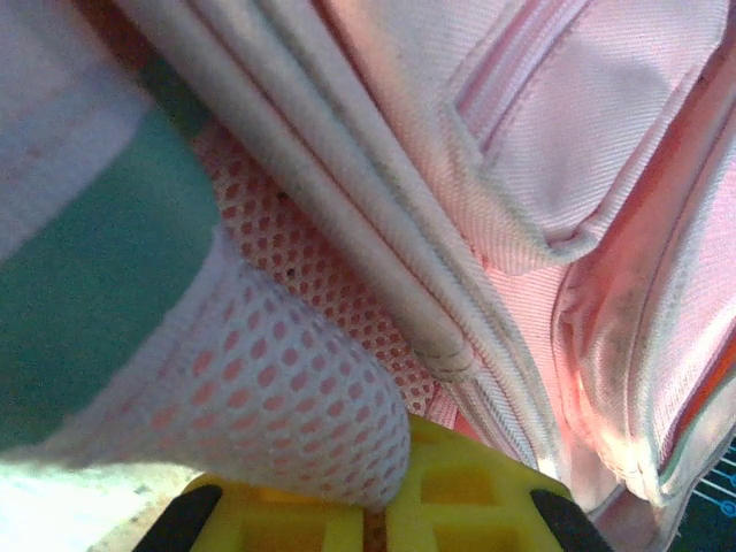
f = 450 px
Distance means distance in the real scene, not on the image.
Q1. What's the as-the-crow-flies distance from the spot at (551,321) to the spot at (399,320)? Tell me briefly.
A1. Approximately 5.8 centimeters.

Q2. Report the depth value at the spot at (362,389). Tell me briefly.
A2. Approximately 5.6 centimeters.

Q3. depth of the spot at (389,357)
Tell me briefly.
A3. 9.0 centimeters.

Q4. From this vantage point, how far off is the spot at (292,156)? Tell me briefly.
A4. Depth: 6.2 centimeters.

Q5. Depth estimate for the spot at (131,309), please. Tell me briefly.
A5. Maybe 4.2 centimeters.

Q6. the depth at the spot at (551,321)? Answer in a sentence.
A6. It's roughly 11.9 centimeters from the lens.

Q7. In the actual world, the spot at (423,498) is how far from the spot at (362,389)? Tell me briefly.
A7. Around 2.3 centimeters.

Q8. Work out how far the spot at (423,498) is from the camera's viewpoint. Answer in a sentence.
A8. That's 6.6 centimeters.

